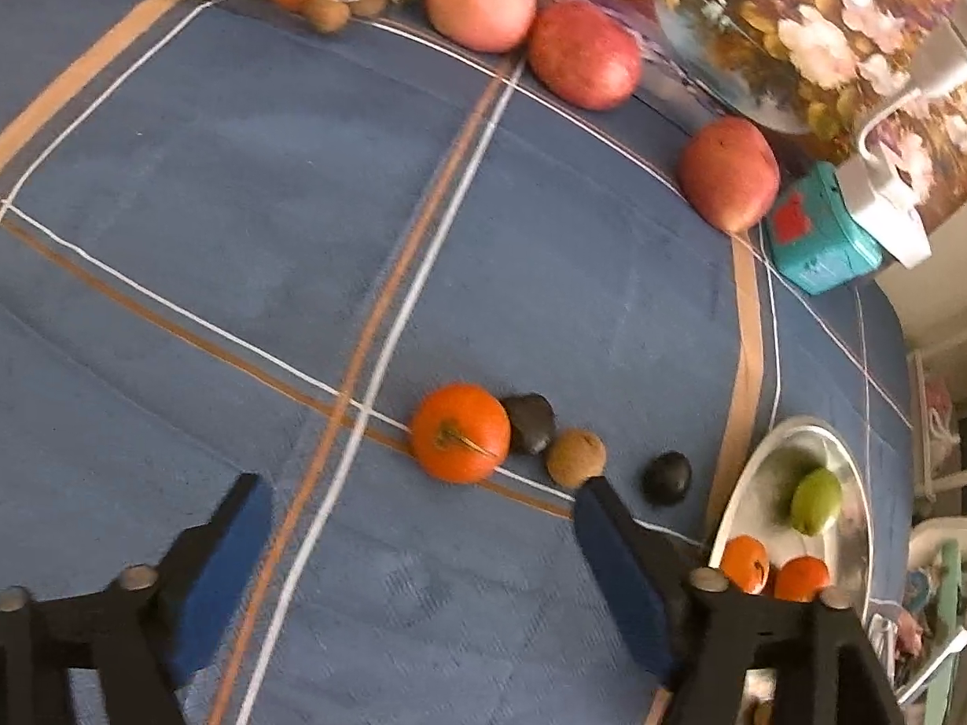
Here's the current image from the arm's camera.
If you stood opposite the camera facing the lens, which side is the teal box at (822, 248) on, right or left? left
In a horizontally flipped print of this photo, which half, left or right, should you tell a friend to check for the part of the teal box at (822, 248)? left
